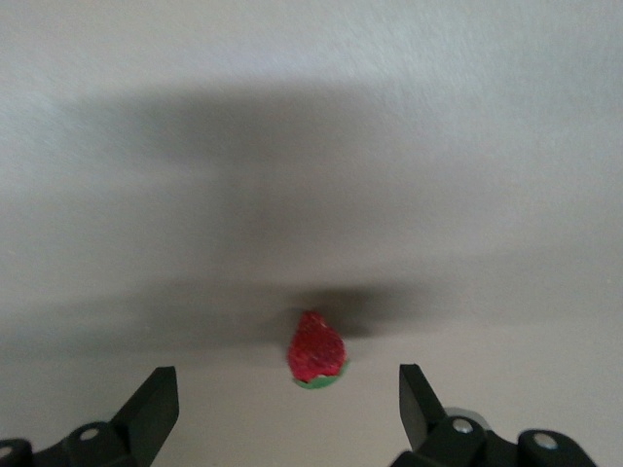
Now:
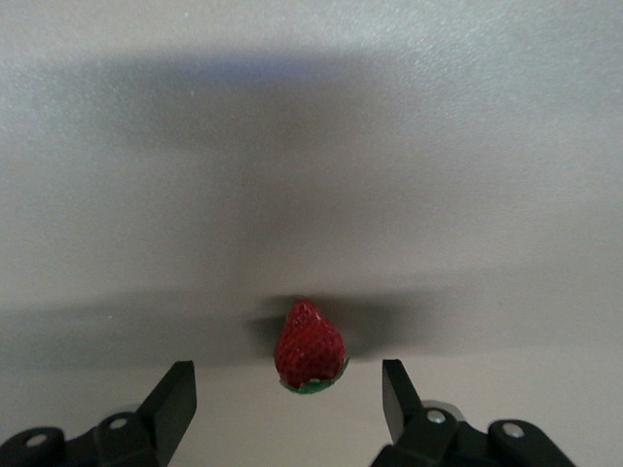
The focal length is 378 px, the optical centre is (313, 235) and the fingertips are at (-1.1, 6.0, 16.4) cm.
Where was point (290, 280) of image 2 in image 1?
[295, 275]
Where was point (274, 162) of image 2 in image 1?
[276, 175]
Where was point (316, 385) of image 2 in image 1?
[323, 381]
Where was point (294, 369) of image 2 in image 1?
[304, 367]
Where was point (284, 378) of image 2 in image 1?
[295, 375]
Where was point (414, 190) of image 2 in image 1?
[410, 192]
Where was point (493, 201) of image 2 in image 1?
[485, 199]
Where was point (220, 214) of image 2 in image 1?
[225, 221]
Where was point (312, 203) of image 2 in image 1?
[313, 208]
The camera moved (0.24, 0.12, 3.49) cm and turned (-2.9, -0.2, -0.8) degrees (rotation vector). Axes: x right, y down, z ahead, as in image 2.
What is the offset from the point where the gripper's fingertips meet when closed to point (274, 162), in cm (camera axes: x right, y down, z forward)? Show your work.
Match in image 1: (276, 175)
Lens distortion: small
Corrected for the turn = (276, 175) rotated by (2.9, 0.2, 0.8) degrees = (278, 155)
Shift in y = 155 - 162 = -7 px, too small to triangulate
Depth ≈ 14.5 cm
Right of the camera = (x - centre x) · depth / focal length = (274 - 313) · 14.5 / 378 = -1.5 cm
Down from the camera = (y - centre y) · depth / focal length = (162 - 235) · 14.5 / 378 = -2.8 cm
Offset = (right, down, depth) - fingertips = (-1.5, -2.8, 14.5) - (-1.1, 6.0, 16.4) = (-0.4, -8.8, -1.9) cm
Is that point where the fingertips would close? no
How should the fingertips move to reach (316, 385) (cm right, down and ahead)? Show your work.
Match in image 1: (323, 381)
Lens distortion: small
Corrected for the turn = (323, 381) rotated by (2.9, 0.2, 0.8) degrees = (322, 360)
Shift in y = 360 - 385 = -25 px
Pixels from centre = 360 - 235 = 125 px
Depth = (focal length · move down - pixels from centre · move ahead) / shift = (378 · 0.12 - 125 · 3.49) / (-25) = (45.36 - 436.25) / (-25) = -390.89 / (-25) = 15.6 cm
Right of the camera = (x - centre x) · depth / focal length = (316 - 313) · 15.6 / 378 = 0.1 cm
Down from the camera = (y - centre y) · depth / focal length = (385 - 235) · 15.6 / 378 = 6.2 cm
Offset = (right, down, depth) - fingertips = (0.1, 6.2, 15.6) - (-1.1, 6.0, 16.4) = (1.2, 0.2, -0.8) cm
Is that point where the fingertips would close? yes
